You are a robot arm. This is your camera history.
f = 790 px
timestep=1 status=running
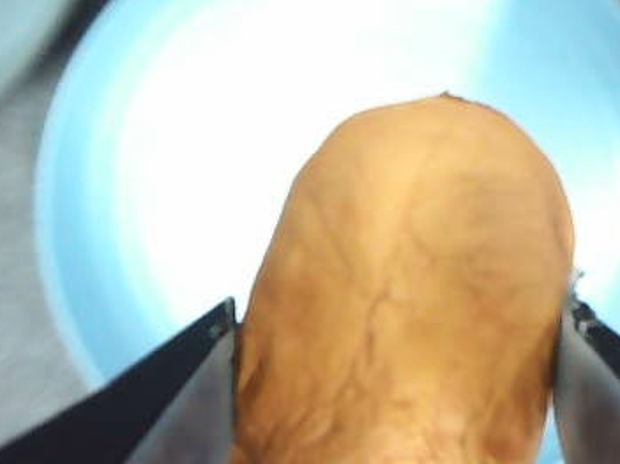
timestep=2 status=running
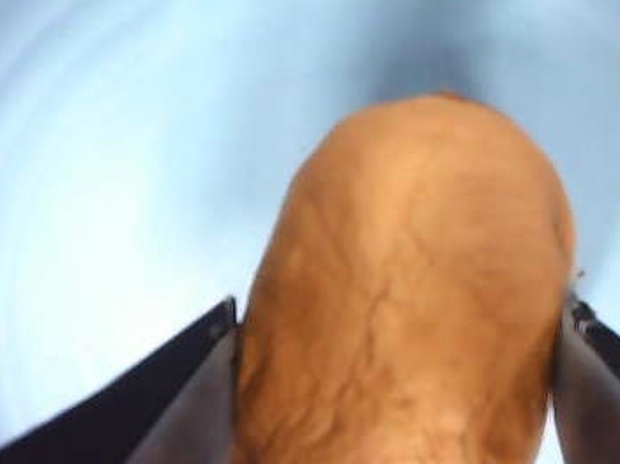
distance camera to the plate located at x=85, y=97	16.5 cm
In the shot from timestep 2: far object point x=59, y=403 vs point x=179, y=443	point x=59, y=403
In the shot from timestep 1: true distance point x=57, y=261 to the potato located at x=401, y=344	18.0 cm
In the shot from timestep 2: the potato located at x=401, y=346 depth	10.7 cm
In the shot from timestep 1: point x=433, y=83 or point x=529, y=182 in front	point x=529, y=182
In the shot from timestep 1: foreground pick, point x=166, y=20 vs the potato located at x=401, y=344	the potato located at x=401, y=344
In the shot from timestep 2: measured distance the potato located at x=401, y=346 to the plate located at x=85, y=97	9.2 cm
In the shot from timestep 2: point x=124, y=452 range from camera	8.8 cm
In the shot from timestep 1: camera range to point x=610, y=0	22.6 cm
